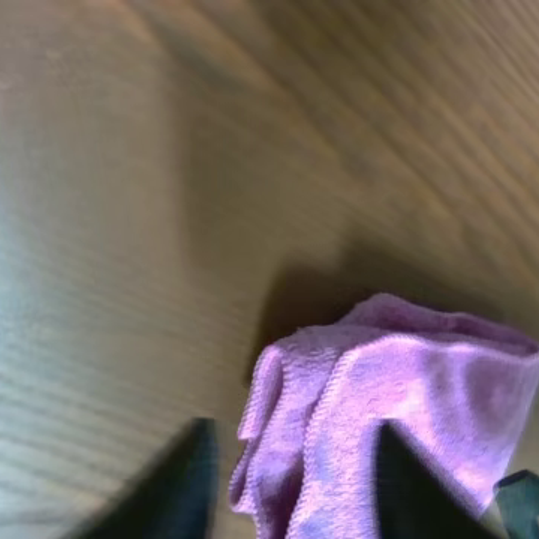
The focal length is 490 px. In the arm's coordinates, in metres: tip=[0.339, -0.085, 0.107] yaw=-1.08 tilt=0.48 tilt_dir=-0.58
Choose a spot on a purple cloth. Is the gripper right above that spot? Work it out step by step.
Purple cloth: at (427, 369)
Going straight down, the gripper lands at: (168, 291)
Offset right in the picture ≈ 0.098 m
Offset up in the picture ≈ -0.033 m
Picture right, in the arm's axes = (cos(yaw), sin(yaw)) = (cos(-1.08), sin(-1.08)) = (0.471, -0.882)
Picture up, in the arm's axes = (-sin(yaw), cos(yaw)) = (0.882, 0.471)
Move = offset right · picture right + offset up · picture up = 0.098 · (0.471, -0.882) + (-0.033) · (0.882, 0.471) = (0.017, -0.102) m
Target = tip + move = (0.339, -0.085) + (0.017, -0.102) = (0.356, -0.187) m
Distance to move = √(0.017² + (-0.102)²) = 0.103 m
Lined up (within 0.02 m)? 0.103 ≥ 0.02, so no
